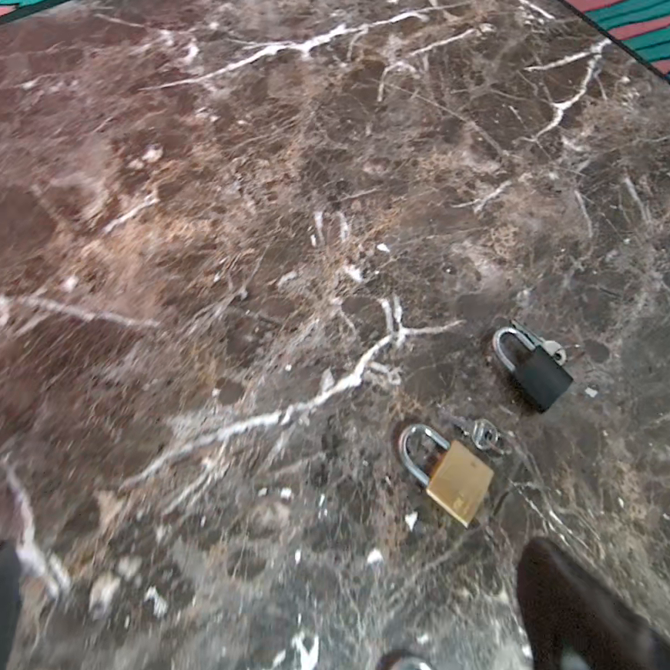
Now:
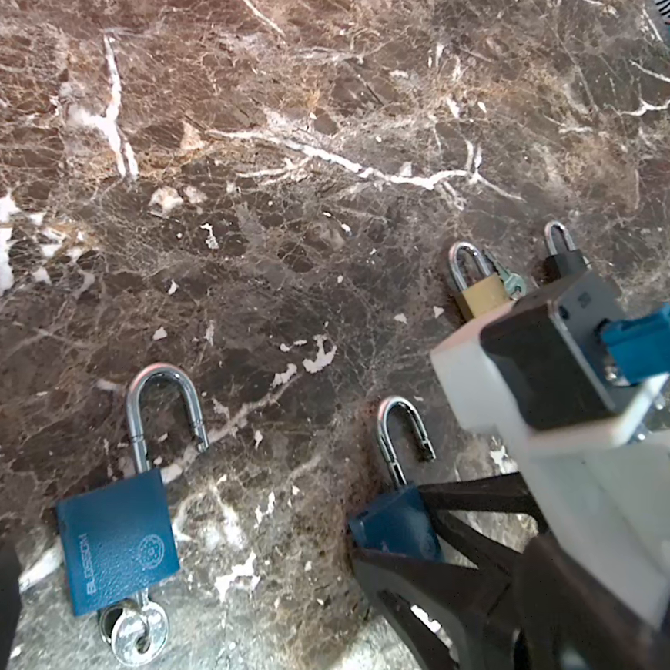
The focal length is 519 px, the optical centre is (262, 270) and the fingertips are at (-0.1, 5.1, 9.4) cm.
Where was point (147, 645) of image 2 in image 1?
out of view
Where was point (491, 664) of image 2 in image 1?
out of view
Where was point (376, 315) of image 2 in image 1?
[348, 571]
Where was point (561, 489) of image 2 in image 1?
out of view
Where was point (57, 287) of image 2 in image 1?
out of view
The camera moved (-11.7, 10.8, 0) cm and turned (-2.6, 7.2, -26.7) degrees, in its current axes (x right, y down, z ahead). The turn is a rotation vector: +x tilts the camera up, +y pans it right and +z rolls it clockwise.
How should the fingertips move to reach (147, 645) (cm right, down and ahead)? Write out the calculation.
In image 1: out of view, so can't triangulate
Estimated depth ≈ 17.9 cm
Right of the camera ≈ -4.0 cm
Down from the camera ≈ 12.1 cm
Offset = (right, down, depth) − fingertips = (-4.0, 12.1, 17.9) − (-0.1, 5.1, 9.4) = (-3.9, 7.0, 8.5) cm
Between the fingers? no
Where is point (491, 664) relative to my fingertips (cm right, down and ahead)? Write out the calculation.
In image 1: out of view, so can't triangulate
Estimated depth ≈ 15.1 cm
Right of the camera ≈ 6.7 cm
Down from the camera ≈ 10.8 cm
Offset = (right, down, depth) − fingertips = (6.7, 10.8, 15.1) − (-0.1, 5.1, 9.4) = (6.8, 5.7, 5.7) cm
Between the fingers? no
